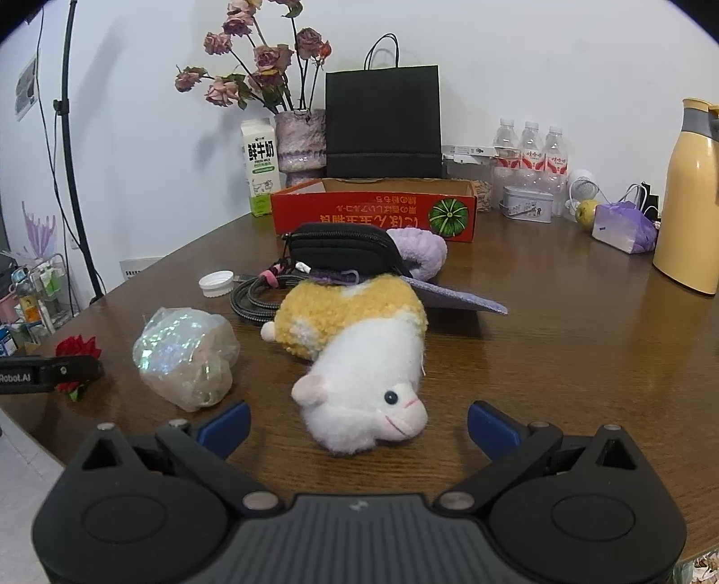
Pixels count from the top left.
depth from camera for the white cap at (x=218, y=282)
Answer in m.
Its depth is about 0.333 m.
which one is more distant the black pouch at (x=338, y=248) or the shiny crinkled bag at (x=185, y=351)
Farther: the black pouch
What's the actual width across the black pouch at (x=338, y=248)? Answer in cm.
Around 3.0 cm, I'd say.
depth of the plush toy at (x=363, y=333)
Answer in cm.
I'd estimate 17.5 cm.
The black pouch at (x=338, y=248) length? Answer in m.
Maybe 0.071 m.
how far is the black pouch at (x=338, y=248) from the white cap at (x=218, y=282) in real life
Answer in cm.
Somewhere around 19.2 cm.
